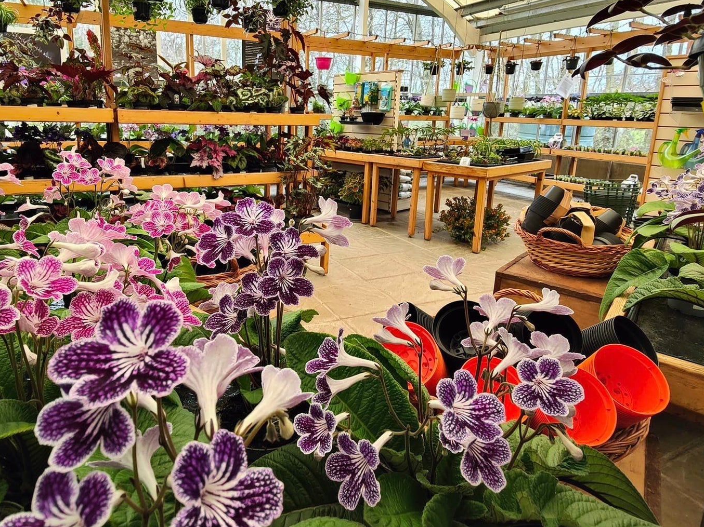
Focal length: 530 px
Prompt: How far from the camera would you say the black plastic plant pot at pixel (616, 336) is?
Response: 909 millimetres.

Prompt: What would the orange plastic pot at pixel (629, 382) measure tip to tip?
Response: 135 millimetres.

Prompt: I want to know how far the orange plastic pot at pixel (629, 382) is from the camera.
Response: 830 millimetres.

